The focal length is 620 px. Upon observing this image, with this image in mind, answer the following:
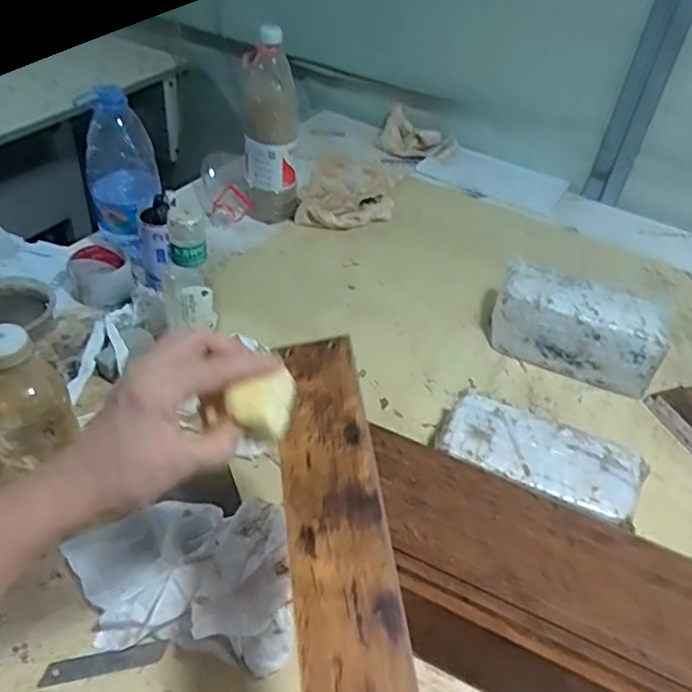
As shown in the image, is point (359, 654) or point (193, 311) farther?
point (193, 311)

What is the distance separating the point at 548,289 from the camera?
0.810 m

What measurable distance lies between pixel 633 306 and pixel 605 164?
20.14 inches

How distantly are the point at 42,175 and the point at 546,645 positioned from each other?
1.290 metres

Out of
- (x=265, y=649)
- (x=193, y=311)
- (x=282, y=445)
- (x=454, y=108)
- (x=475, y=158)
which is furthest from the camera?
(x=454, y=108)

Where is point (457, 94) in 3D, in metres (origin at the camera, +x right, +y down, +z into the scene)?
(0.256, -0.577, 1.415)

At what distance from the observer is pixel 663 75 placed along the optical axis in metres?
1.072

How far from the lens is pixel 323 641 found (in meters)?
0.332

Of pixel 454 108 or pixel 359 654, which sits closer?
pixel 359 654

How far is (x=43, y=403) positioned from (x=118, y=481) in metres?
0.238

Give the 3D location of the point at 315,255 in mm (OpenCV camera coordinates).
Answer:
(-48, -140, 954)

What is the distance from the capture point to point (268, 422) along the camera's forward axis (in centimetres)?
40.1

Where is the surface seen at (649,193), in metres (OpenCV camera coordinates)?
(0.589, -0.296, 1.197)

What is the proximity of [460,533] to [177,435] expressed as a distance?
314 millimetres

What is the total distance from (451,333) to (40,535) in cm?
63.0

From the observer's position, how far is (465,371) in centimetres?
82.1

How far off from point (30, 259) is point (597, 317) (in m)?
0.798

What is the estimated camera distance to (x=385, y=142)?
4.215 feet

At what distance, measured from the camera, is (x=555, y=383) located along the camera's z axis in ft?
2.702

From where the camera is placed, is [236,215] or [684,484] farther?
[236,215]

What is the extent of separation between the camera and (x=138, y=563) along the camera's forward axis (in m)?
0.574

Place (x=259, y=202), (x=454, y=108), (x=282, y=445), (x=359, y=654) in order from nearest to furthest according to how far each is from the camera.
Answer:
(x=359, y=654) → (x=282, y=445) → (x=259, y=202) → (x=454, y=108)

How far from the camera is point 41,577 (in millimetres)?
551
